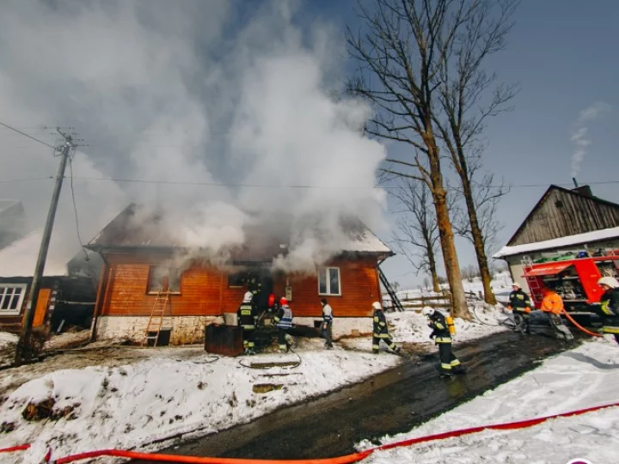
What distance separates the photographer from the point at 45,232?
9721 millimetres

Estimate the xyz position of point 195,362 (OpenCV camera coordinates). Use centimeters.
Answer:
(-301, 337, 686)

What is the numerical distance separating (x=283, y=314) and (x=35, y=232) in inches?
681

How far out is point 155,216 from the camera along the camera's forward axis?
43.8 ft

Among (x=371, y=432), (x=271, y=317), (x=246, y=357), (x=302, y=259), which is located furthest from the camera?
(x=302, y=259)

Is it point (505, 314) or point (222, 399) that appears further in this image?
point (505, 314)

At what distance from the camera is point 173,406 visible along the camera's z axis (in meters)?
5.03

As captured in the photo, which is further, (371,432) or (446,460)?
(371,432)

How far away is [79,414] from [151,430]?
140 centimetres

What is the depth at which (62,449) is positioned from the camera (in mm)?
3803

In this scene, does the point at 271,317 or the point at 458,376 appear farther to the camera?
the point at 271,317

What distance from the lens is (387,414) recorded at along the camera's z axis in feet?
16.1

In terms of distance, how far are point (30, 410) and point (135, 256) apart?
7738mm

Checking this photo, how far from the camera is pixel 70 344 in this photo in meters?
9.44

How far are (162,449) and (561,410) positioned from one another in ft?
19.4

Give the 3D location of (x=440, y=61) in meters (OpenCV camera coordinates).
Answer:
(6.22, -8.36, 14.64)

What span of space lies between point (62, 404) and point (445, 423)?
6498mm

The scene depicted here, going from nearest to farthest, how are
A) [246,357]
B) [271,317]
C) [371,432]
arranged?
[371,432], [246,357], [271,317]

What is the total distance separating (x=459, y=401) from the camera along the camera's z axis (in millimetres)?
5267

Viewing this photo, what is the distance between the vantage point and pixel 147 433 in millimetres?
4386

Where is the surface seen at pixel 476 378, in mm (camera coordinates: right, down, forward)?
(3474, 3150, 6454)

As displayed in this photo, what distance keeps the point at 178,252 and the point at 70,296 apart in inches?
282

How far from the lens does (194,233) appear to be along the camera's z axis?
461 inches
